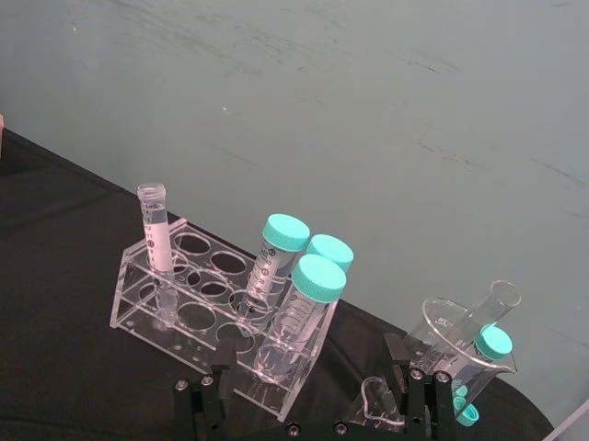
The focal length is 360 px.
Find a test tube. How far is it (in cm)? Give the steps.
Pixel: (150, 193)
Opposite edges: (148, 256), (171, 253)
Apparent size = sqrt((171 - 148)^2 + (256 - 253)^2) = 23 px
True size: about 1.6 cm
Distance from the camera = focal length * true size / apparent size = 360 * 1.6 / 23 = 25.0 cm
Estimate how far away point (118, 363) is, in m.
0.27
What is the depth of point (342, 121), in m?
0.70
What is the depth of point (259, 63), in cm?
71.2
